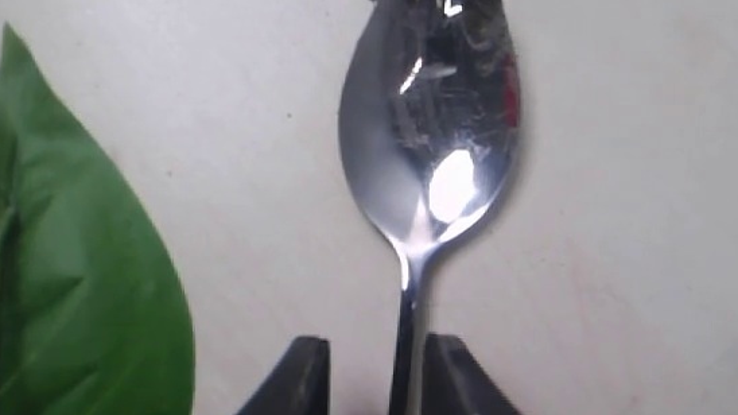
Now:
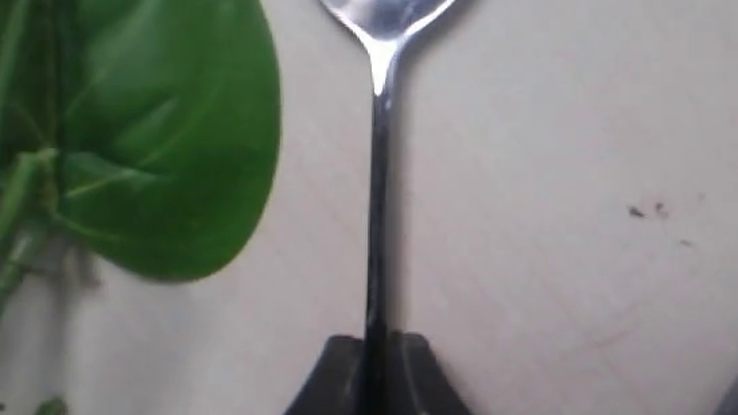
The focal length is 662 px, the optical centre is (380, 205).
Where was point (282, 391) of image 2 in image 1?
out of view
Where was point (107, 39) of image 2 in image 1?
[40, 325]
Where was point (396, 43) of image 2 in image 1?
moved
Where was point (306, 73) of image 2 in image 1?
[217, 340]
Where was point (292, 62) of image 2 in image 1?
[205, 331]
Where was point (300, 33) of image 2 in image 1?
[212, 305]
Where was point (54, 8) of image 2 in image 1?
out of view
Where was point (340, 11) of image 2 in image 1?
moved
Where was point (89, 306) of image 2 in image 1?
out of view
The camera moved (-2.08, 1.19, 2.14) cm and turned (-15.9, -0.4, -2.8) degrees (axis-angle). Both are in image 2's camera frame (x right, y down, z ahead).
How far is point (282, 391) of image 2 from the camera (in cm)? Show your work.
In image 1: out of view, so can't triangulate
Estimated depth: about 13.1 cm
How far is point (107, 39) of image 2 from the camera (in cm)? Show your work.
In image 1: (40, 325)
Lens distortion: small
With the camera's turn undone = (40, 325) rotated by (15.9, 0.4, 2.8) degrees = (48, 123)
Shift in y = 123 - 39 = 84 px
Pixels from centre = 123 - 205 = -82 px
Depth = (focal length * move down - pixels from centre * move ahead) / shift = (662 * 1.19 - (-82) * 2.14) / 84 = (787.78 - (-175.48)) / 84 = 963.26 / 84 = 11.5 cm
